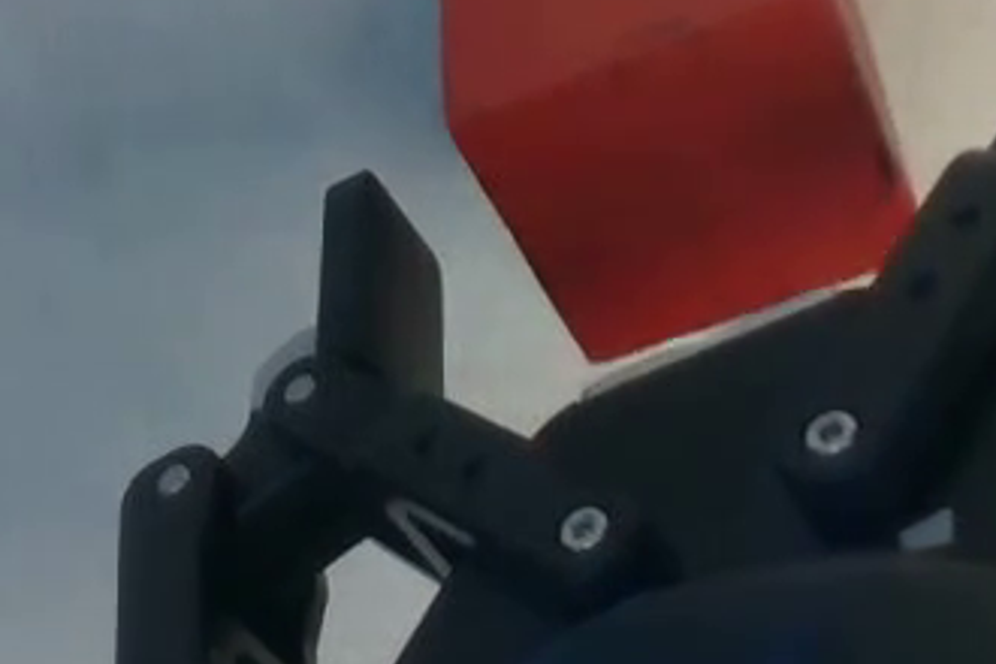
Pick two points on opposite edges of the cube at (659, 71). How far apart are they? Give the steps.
Actual size ≈ 5.0 cm
Endpoints: (456, 142), (852, 5)
Size in the image = √((852 − 456)² + (142 − 5)²) = 419 px
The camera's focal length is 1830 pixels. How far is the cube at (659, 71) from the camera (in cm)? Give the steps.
Depth = focal length × actual size / size in the image = 1830 × 5.0 / 419 = 21.8 cm
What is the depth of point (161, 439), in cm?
33.8
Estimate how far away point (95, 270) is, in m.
0.308
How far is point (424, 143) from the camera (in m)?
0.291
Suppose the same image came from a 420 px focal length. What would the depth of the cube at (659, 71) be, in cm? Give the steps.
Depth = focal length × actual size / size in the image = 420 × 5.0 / 419 = 5.0 cm
